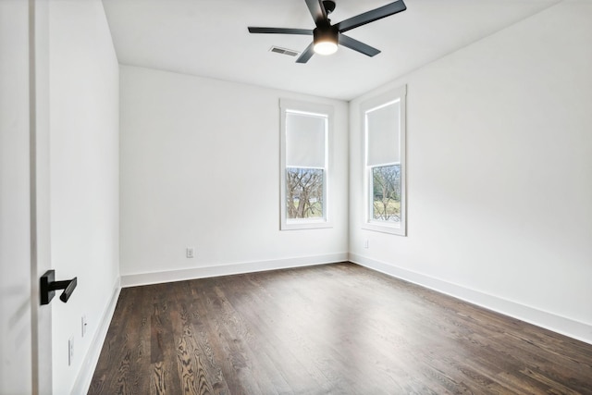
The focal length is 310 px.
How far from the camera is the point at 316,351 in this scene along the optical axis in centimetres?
227

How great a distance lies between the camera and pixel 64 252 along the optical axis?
1463 millimetres

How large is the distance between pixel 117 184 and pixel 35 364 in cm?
332

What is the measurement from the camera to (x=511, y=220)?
293 centimetres

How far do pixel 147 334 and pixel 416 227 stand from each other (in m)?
3.22

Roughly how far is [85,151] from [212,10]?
64.4 inches

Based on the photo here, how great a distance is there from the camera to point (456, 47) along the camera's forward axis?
3.35 m

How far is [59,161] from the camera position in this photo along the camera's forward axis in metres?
1.42

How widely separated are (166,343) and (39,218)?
1951 mm

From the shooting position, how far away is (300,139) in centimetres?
491

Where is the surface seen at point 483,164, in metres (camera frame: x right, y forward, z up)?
(1.93, 3.17, 0.34)

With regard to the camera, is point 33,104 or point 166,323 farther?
point 166,323

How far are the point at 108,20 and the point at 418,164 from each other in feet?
12.1

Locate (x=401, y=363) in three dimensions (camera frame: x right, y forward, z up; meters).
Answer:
(0.73, 2.11, -1.14)

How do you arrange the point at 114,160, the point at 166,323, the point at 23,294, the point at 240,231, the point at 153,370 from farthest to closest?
the point at 240,231, the point at 114,160, the point at 166,323, the point at 153,370, the point at 23,294

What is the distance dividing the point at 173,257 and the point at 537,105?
4264 millimetres

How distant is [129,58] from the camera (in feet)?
11.9

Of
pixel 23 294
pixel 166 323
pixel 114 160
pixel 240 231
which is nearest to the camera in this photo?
pixel 23 294

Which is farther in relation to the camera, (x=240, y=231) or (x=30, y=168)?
(x=240, y=231)

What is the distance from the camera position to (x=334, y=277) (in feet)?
14.0

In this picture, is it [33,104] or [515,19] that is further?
[515,19]

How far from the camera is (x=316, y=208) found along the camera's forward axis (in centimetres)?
511

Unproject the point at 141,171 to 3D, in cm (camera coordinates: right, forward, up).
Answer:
(-193, 386, 32)
